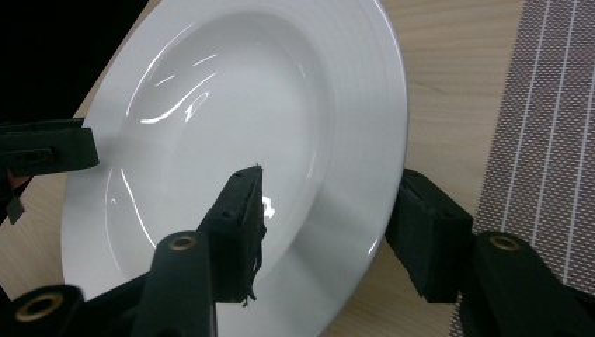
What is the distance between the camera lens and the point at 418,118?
0.648ft

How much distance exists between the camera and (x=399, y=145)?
0.085 m

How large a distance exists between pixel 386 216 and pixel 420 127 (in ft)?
0.430

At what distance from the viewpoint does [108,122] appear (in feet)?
0.656

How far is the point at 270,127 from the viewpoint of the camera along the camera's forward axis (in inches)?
6.33

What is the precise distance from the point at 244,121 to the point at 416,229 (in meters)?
0.118

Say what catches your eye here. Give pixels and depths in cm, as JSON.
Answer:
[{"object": "plate", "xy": [232, 106], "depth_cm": 17.6}, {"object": "placemat", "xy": [547, 106], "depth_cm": 16.6}]

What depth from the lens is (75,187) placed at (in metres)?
0.188

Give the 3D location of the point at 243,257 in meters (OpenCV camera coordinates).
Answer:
(-0.013, 0.021, 0.071)

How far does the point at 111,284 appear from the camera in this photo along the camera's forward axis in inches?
6.36

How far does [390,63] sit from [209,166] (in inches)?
4.69

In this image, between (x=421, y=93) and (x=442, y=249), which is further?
(x=421, y=93)

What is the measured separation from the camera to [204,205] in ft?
0.555

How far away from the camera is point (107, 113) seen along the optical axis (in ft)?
0.661

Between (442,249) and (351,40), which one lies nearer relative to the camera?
(442,249)

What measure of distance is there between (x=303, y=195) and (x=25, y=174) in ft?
0.504

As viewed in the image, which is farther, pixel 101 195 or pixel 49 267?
pixel 49 267

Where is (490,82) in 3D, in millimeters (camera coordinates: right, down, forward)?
(119, -53, 186)
